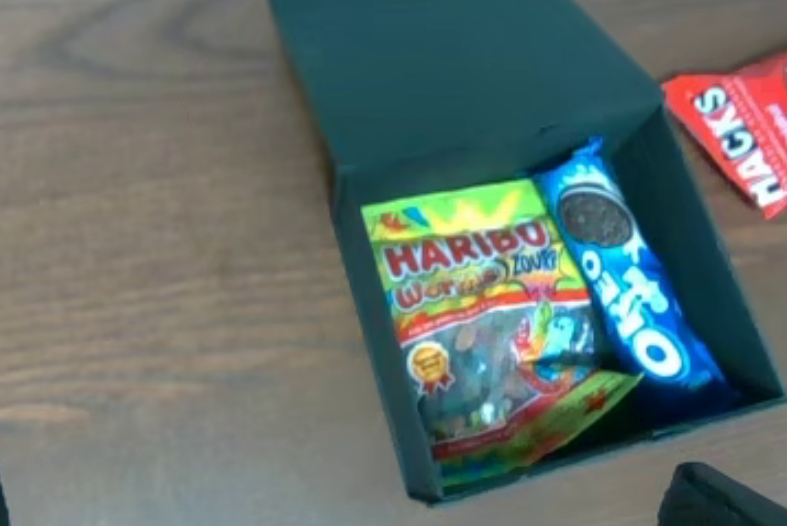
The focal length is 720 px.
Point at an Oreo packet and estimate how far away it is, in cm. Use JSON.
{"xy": [660, 351], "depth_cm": 41.4}
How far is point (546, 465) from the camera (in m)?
0.371
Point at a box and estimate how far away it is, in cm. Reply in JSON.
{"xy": [464, 78], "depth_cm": 44.1}
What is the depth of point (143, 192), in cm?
47.4
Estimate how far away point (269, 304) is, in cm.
45.5
